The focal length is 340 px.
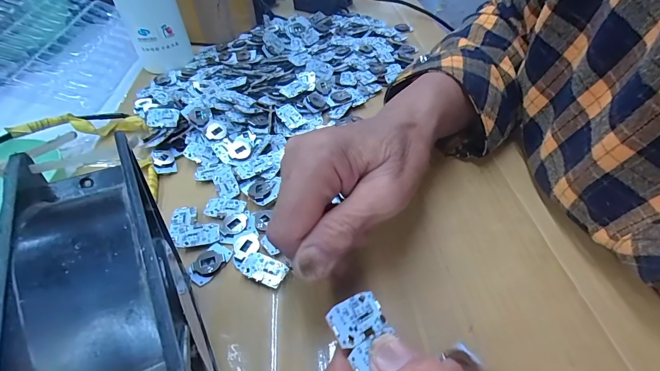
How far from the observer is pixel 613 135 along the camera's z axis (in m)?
0.18

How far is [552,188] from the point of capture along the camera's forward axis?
0.768ft

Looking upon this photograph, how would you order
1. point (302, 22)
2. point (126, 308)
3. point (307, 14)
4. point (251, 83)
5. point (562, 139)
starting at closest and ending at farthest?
point (126, 308) < point (562, 139) < point (251, 83) < point (302, 22) < point (307, 14)

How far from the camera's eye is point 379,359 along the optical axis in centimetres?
13.3

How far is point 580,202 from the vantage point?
0.21 metres

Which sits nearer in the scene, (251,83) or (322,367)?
(322,367)

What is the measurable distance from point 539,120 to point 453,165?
0.07m

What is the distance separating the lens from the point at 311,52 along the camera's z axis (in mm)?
414

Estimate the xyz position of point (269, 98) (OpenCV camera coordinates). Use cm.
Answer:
(-6.1, -8.7, 33.7)

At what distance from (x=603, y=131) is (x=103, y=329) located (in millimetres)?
244

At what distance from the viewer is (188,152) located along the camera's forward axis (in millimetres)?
294

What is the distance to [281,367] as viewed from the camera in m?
0.19

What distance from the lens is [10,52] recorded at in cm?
37.5

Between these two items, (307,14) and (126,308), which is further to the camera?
(307,14)

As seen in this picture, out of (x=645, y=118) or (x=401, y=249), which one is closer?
(x=645, y=118)

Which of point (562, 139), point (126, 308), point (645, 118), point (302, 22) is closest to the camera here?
point (126, 308)

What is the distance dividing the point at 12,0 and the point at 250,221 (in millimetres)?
461

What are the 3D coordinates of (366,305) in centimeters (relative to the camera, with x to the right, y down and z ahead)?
(1.7, 5.6, 15.7)

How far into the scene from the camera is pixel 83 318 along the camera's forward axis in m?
0.09

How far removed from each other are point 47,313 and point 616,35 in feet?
0.92

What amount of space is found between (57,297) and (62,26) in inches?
19.61

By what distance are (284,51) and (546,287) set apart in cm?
37.6

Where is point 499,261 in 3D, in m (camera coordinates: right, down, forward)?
(0.113, 0.050, 0.222)
